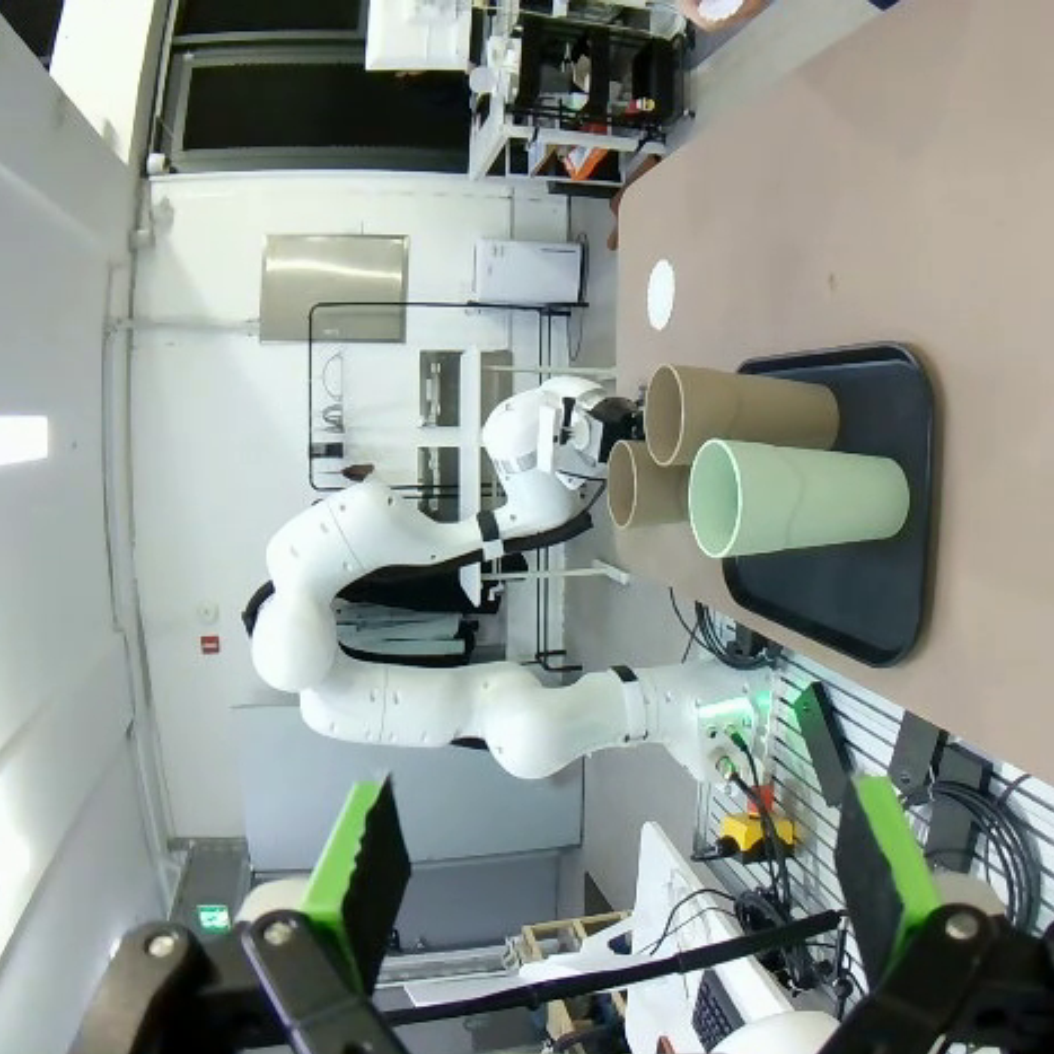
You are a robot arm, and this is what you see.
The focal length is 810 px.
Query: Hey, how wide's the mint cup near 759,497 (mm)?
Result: Close to 72 mm.
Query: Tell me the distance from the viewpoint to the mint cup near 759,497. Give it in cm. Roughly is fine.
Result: Maybe 55 cm.
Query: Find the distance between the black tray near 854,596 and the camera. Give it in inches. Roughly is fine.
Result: I'd estimate 27 in.
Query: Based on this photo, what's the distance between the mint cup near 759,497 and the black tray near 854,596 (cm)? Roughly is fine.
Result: 19 cm
